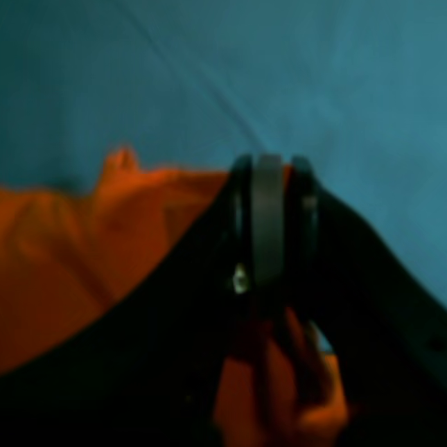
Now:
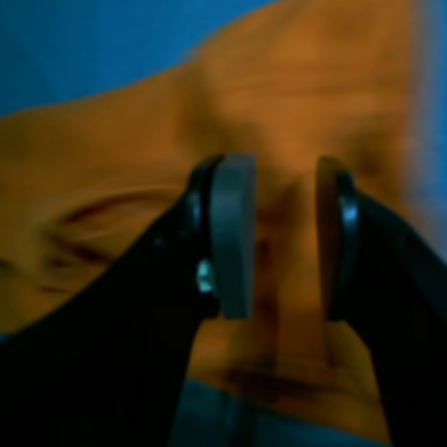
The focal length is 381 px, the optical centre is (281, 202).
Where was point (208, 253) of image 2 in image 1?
on the gripper
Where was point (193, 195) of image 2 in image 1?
on the gripper
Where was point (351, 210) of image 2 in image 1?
on the gripper
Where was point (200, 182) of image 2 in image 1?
on the gripper
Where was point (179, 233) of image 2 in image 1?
on the gripper
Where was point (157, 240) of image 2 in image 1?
on the gripper
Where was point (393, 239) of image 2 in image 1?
on the gripper
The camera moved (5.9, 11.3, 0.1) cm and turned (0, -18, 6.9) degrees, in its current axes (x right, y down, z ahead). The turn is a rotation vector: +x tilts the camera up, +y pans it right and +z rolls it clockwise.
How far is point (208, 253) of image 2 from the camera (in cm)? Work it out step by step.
Match in image 1: it moves with the camera, so can't triangulate
Estimated depth ≈ 8.8 cm
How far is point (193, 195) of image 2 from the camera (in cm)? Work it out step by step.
Match in image 1: it moves with the camera, so can't triangulate
Estimated depth ≈ 8.7 cm
